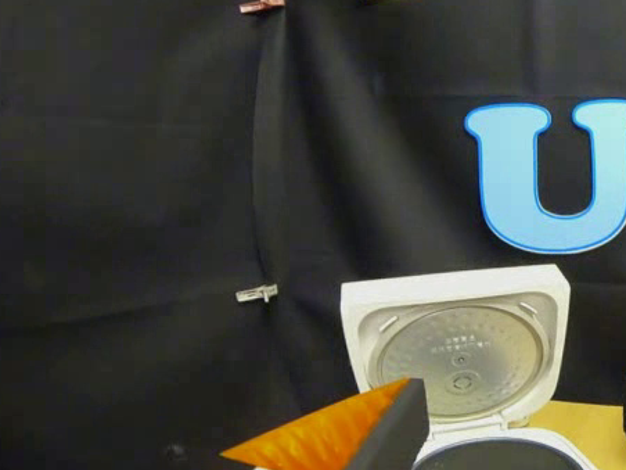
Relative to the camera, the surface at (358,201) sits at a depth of 920 millimeters.
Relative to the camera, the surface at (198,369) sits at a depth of 942 millimeters.
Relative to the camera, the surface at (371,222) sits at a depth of 909 millimeters.
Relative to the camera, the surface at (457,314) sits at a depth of 421 millimeters.
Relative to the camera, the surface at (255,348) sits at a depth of 1039 millimeters.
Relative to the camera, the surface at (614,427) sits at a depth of 572 millimeters.
